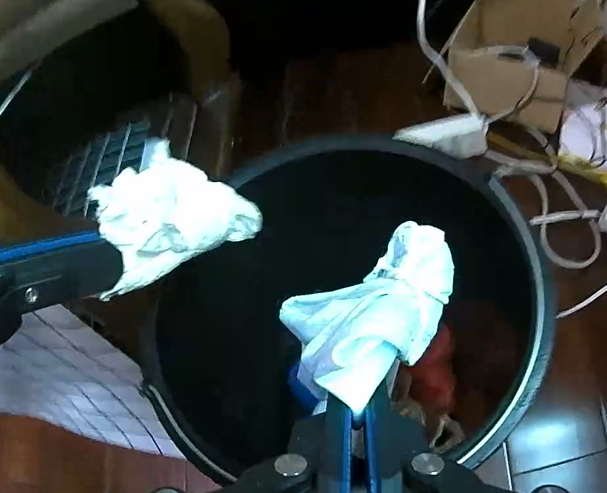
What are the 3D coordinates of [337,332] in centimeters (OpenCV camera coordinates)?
(1.0, 2.6, 11.8)

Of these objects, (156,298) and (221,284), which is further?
(221,284)

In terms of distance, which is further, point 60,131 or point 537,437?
point 60,131

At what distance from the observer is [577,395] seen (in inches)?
13.63

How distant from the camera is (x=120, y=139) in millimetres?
648

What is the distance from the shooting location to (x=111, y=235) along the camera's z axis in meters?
0.13

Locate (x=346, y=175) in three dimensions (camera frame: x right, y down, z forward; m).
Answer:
(0.032, -0.053, 0.298)

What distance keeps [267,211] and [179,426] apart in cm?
17.6

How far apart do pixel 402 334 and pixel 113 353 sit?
9.38 inches

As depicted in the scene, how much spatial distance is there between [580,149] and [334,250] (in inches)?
17.37

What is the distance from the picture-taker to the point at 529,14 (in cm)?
61.2

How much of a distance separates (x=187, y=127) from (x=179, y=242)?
533mm

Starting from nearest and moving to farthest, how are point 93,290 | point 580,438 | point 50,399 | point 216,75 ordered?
point 93,290 → point 580,438 → point 50,399 → point 216,75

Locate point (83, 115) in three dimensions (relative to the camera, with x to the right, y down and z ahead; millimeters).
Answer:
(-459, -275, 714)

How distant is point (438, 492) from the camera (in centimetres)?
6.4

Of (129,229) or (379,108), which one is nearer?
(129,229)

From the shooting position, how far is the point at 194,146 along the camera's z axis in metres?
0.58

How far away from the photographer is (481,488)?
0.06 m

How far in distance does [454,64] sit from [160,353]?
574 mm

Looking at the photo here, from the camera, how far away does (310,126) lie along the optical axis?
26.80 inches

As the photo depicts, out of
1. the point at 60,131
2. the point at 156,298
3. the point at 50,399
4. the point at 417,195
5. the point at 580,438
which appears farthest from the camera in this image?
the point at 60,131

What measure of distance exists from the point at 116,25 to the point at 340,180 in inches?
23.59

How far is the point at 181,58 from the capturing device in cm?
58.8
